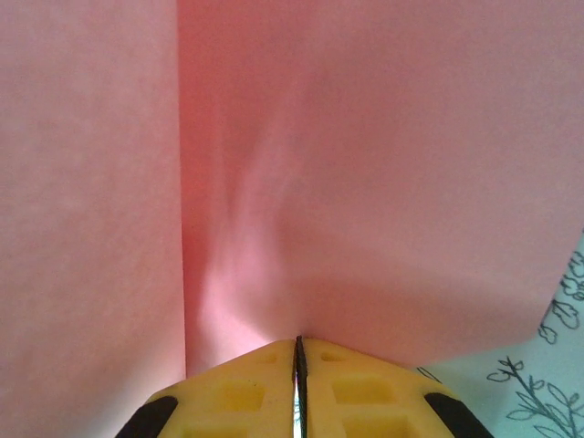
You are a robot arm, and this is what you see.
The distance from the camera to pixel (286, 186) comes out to 7.5 centimeters.
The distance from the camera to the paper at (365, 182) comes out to 6.5 centimeters.
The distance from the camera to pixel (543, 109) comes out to 4.8 centimeters.
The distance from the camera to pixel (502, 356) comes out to 6.4 centimeters.
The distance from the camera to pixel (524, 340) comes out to 6.1 centimeters.
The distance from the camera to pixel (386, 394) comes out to 6.7 centimeters.
